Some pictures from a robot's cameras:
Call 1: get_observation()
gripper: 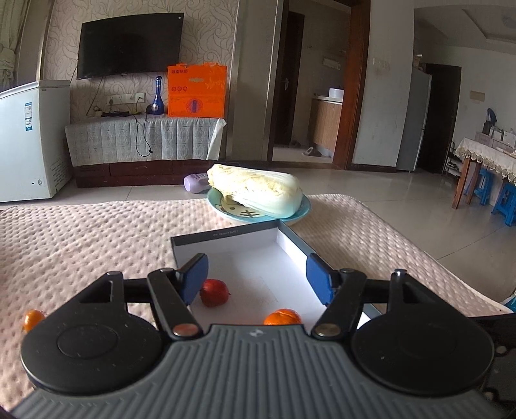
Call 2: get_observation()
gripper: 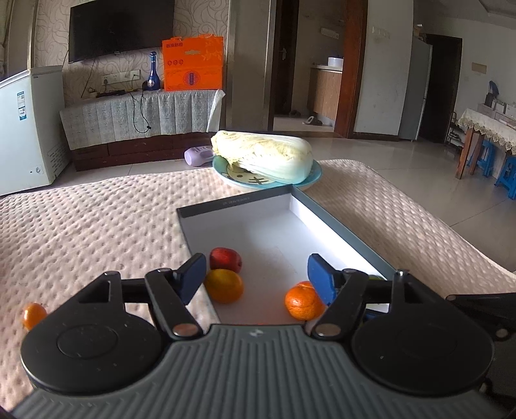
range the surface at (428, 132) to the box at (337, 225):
409.2 cm
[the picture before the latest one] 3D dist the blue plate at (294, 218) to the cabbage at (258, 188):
8.5 cm
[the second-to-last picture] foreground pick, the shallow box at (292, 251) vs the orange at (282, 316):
the orange
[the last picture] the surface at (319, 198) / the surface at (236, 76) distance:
181.8 cm
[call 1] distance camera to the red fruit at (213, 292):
25.0 cm
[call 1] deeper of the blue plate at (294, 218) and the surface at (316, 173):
the surface at (316, 173)
